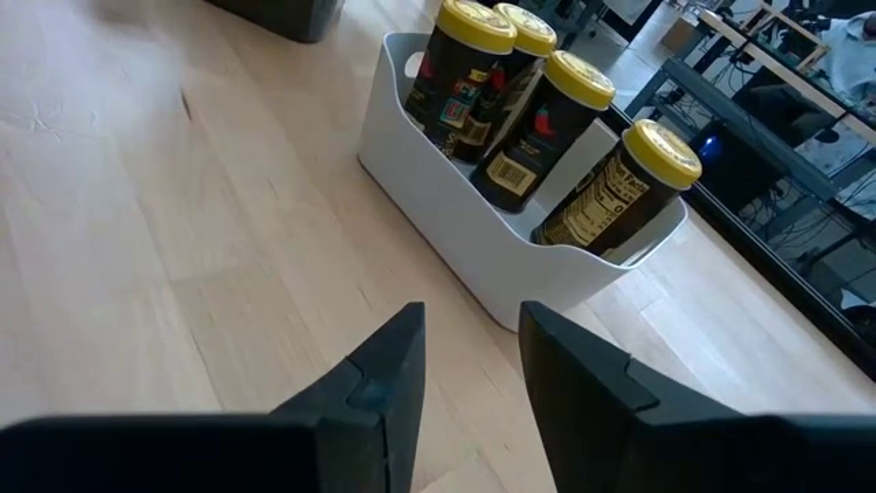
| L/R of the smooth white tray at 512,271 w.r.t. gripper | Right |
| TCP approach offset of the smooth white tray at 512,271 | 126 millimetres |
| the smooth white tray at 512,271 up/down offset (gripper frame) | 43 millimetres down |
